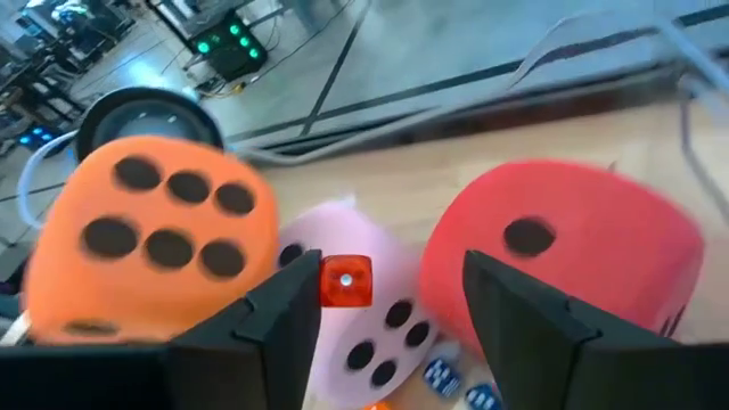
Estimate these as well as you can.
Question: Imagine wiping the image blank with a sideways stroke beginning at the left border. Does the red die located at (557, 246) vanish ahead of the centre point?
Answer: no

Question: Would the tiny red cube located at (345, 283) need a longer hook than the pink die located at (365, 330) to pull it in to the camera?
Answer: no

Question: If a sonar at the camera pinged, whose echo would come back last, the pink die located at (365, 330) or the tiny red cube located at (345, 283)?
Answer: the pink die

Question: Would it be a mistake to describe the red die located at (557, 246) as being to the left of the pink die located at (365, 330) in this photo?
Answer: yes

